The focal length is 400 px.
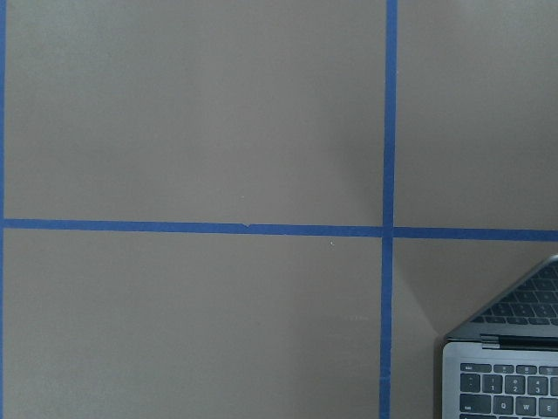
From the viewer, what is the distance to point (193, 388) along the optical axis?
15.92 inches

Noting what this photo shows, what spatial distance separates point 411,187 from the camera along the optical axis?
0.377 meters

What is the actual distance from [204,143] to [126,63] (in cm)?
11.6

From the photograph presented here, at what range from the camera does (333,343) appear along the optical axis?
38.7 cm

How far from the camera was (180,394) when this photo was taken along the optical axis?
406 mm

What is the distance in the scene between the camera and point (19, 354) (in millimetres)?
428

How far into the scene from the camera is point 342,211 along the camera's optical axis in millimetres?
385

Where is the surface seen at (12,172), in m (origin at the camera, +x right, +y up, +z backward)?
(-0.281, 0.041, -0.426)

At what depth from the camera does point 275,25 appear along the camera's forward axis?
39.0 centimetres

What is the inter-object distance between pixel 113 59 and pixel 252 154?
17.4 cm

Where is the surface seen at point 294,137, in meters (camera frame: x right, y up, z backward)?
(0.015, 0.071, -0.389)

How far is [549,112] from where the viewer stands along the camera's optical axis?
1.184ft

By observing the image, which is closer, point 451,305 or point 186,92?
point 451,305

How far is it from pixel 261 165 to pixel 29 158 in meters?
0.248

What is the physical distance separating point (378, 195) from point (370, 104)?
8.6 cm

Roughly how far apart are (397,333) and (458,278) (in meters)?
0.076

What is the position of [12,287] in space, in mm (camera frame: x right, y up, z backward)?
(-283, -81, -428)

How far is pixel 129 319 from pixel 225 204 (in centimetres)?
15.4

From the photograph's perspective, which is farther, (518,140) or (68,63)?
(68,63)

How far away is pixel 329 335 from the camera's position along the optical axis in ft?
1.271
